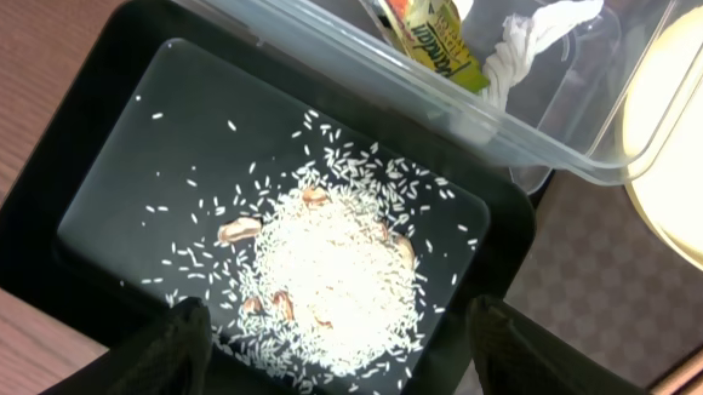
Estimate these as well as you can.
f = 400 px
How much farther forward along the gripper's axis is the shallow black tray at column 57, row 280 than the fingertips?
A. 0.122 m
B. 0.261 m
A
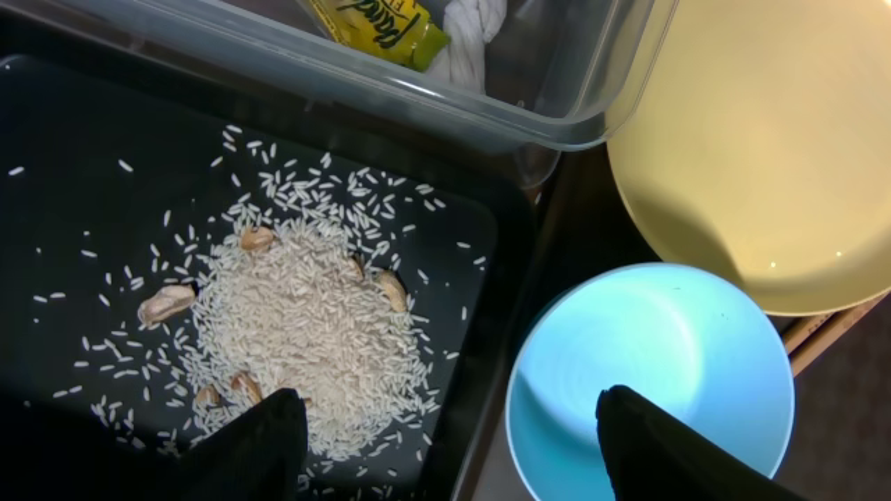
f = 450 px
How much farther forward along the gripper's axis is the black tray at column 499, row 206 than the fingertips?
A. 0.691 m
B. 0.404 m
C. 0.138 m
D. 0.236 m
C
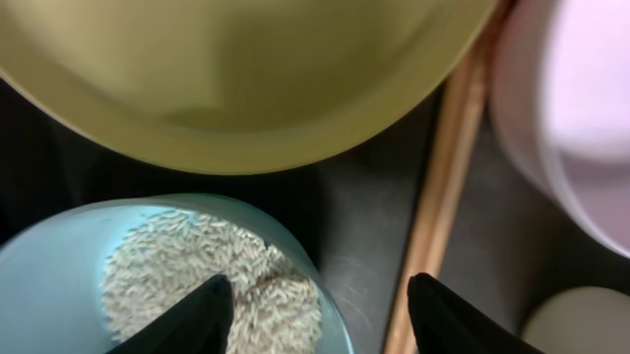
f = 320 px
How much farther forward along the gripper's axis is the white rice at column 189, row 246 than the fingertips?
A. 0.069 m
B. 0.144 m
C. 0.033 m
C
